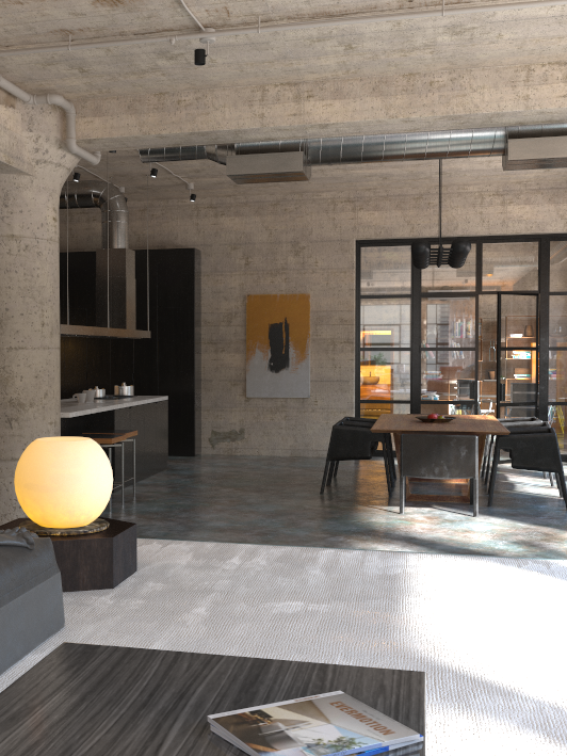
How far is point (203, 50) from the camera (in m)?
6.231
